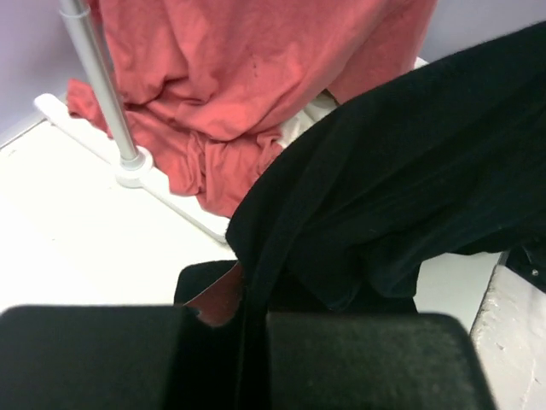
**Of the spot at pixel (342, 48) and the spot at pixel (147, 141), which is a longer way from the camera?
A. the spot at pixel (147, 141)
B. the spot at pixel (342, 48)**
A.

**dist the spot at pixel (294, 23) to the spot at pixel (342, 48)?
A. 6.6 inches
B. 3.1 inches**
B.

**Compute the norm of the vector from the spot at pixel (68, 248) to the spot at pixel (496, 339).
A. 23.8 inches
B. 9.8 inches
C. 15.3 inches
D. 37.0 inches**
A.

